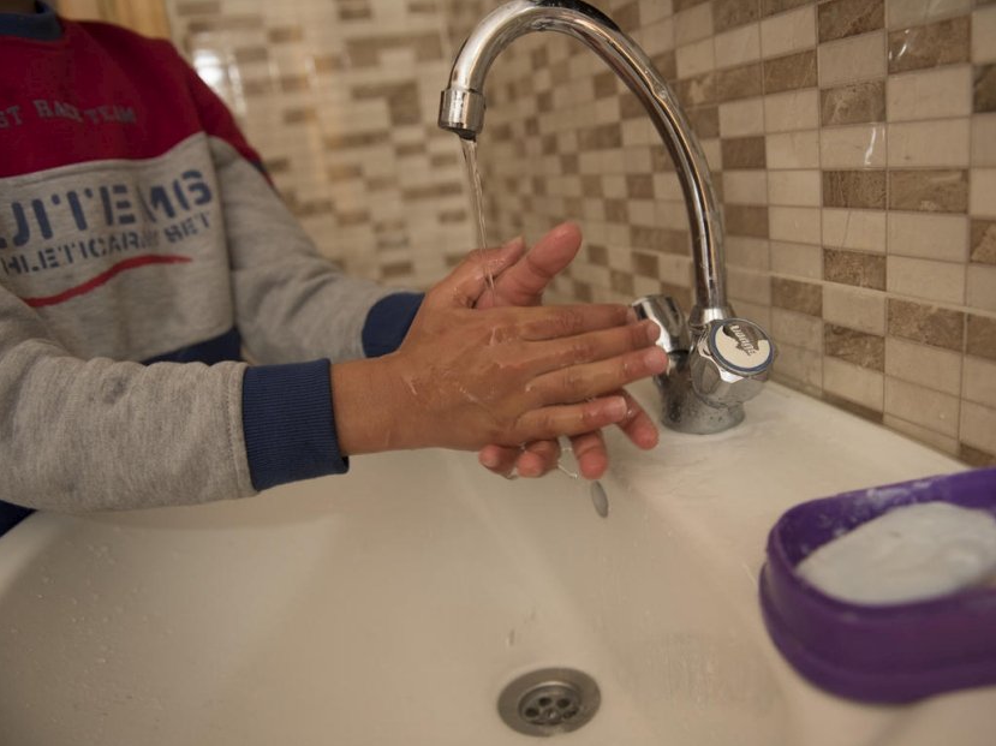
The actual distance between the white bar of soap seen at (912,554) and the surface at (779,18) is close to 331 millimetres.
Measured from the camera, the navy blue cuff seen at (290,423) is 569 millimetres away.
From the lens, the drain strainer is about 649 millimetres away.
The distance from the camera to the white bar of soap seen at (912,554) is 426 millimetres.
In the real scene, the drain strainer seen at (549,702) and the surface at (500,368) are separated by 224 millimetres, point to point.
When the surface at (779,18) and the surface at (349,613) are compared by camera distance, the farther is the surface at (349,613).
